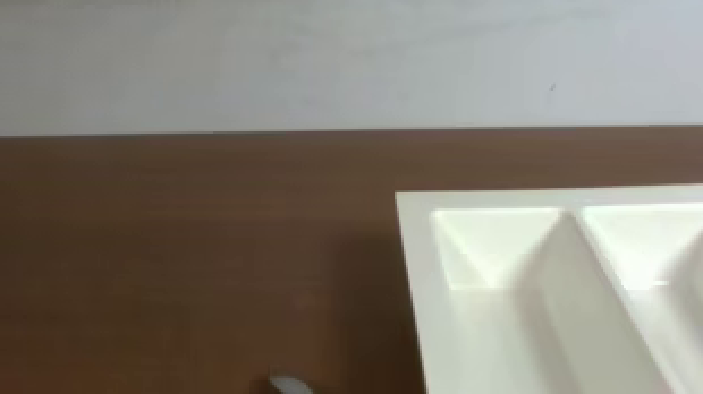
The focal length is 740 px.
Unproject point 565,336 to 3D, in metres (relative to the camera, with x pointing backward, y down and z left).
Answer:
(-0.380, 0.071, -0.108)

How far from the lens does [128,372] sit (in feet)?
1.20

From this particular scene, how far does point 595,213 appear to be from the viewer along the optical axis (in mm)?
404

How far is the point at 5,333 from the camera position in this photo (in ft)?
1.28

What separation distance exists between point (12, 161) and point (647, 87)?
0.52m

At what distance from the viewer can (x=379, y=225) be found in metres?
0.49

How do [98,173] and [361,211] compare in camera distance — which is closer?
[361,211]

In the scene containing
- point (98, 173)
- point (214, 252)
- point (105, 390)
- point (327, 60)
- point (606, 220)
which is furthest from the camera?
point (327, 60)

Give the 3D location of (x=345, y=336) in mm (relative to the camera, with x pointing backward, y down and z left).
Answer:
(-391, 74, 4)

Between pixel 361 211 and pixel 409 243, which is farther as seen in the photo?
pixel 361 211

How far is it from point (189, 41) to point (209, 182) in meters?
0.13

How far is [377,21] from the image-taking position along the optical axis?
1.956 ft

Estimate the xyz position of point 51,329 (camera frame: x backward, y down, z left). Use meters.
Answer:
(-0.395, 0.074, 0.168)

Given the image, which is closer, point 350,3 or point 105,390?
point 105,390

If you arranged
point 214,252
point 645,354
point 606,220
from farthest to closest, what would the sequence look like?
point 214,252 → point 606,220 → point 645,354

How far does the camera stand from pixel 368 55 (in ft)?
2.00

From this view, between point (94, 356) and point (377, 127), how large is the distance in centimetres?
33.6

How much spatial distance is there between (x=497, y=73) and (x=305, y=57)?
157mm

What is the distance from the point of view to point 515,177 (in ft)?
1.81

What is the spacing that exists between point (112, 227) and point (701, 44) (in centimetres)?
47.1

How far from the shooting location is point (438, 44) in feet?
1.98

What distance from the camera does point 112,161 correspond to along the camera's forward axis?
23.22 inches

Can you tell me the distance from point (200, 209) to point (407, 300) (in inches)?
7.04
